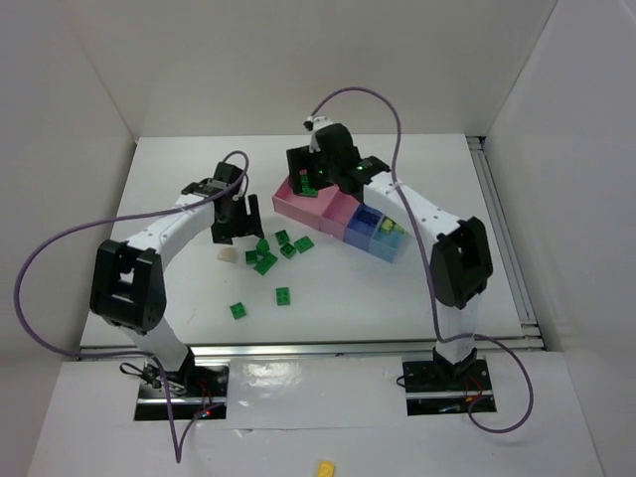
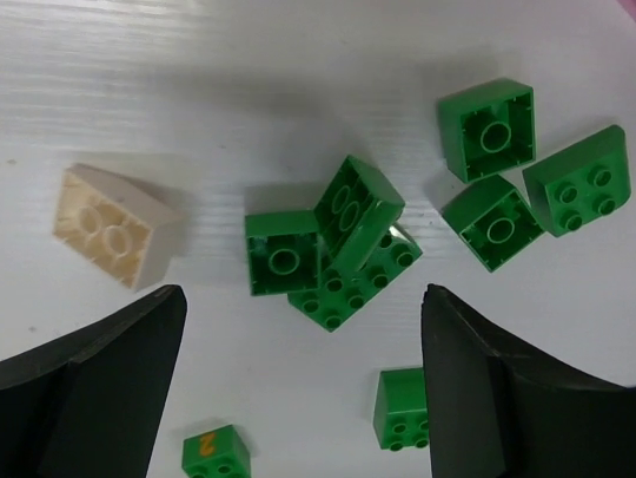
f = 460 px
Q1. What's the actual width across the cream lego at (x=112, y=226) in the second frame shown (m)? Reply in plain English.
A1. The cream lego at (x=112, y=226) in the second frame shown: about 0.04 m.

